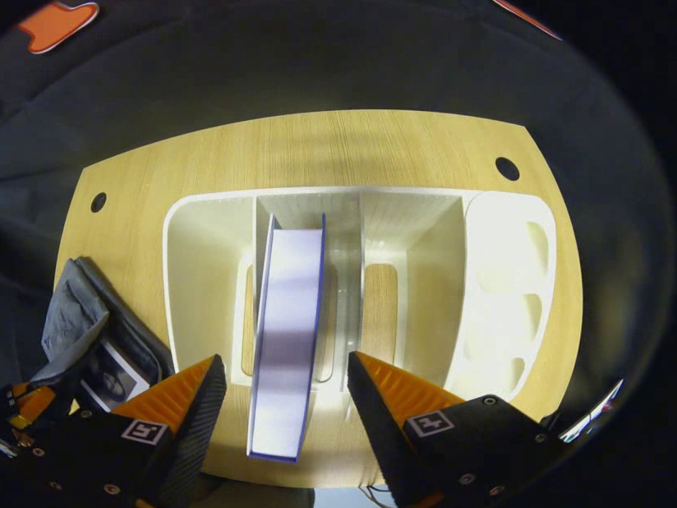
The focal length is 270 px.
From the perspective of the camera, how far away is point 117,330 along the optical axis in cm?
30.5

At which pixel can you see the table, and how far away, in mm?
(323, 142), 389 mm

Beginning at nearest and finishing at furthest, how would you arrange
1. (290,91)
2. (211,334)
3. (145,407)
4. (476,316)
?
(145,407) → (476,316) → (211,334) → (290,91)

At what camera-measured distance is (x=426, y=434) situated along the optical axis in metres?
0.06

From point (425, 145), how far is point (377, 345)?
13.59 inches

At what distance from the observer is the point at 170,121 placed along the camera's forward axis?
0.35m

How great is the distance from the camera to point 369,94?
35.7cm

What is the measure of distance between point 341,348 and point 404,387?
223 millimetres

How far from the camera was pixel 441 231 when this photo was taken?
0.755ft

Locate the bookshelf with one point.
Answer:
(491, 283)

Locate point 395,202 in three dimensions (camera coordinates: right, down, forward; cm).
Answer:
(4.5, -4.3, 19.5)

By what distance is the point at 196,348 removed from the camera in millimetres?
230

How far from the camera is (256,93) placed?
12.87 inches

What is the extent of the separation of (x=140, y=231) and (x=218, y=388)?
406 millimetres

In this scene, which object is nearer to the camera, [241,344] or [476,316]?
[476,316]

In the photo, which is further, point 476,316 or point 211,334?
point 211,334

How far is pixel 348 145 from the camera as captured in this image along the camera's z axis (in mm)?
386

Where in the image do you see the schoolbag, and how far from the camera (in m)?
(72,320), 0.275 m

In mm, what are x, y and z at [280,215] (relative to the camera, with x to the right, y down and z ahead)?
(-46, -35, 209)

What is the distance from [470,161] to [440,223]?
0.24 meters
